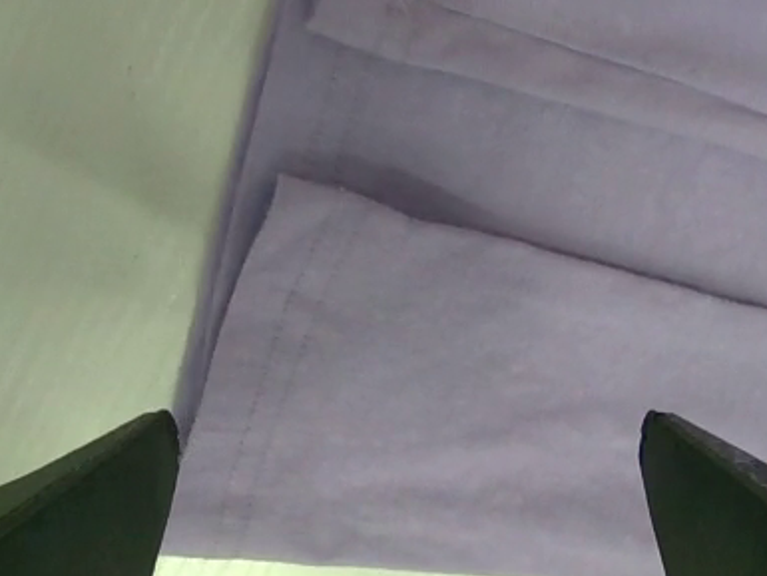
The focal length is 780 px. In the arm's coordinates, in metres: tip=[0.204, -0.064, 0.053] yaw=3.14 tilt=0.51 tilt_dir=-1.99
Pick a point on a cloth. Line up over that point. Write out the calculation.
Cloth: pixel (431, 391)
Where the gripper would land: (366, 339)
Offset right in the picture ≈ 0.016 m
Offset up in the picture ≈ -0.016 m
Picture right, in the arm's axes = (cos(yaw), sin(yaw)) = (cos(3.14), sin(3.14)) = (-1.000, 0.002)
Picture up, in the arm's axes = (-sin(yaw), cos(yaw)) = (-0.002, -1.000)
Move = offset right × picture right + offset up × picture up = 0.016 × (-1.000, 0.002) + (-0.016) × (-0.002, -1.000) = (-0.016, 0.016) m
Goal = tip + move = (0.204, -0.064) + (-0.016, 0.016) = (0.188, -0.048) m
Distance to move = √((-0.016)² + 0.016²) = 0.023 m
Lined up to begin with (within 0.02 m)? 0.023 ≥ 0.02, so no
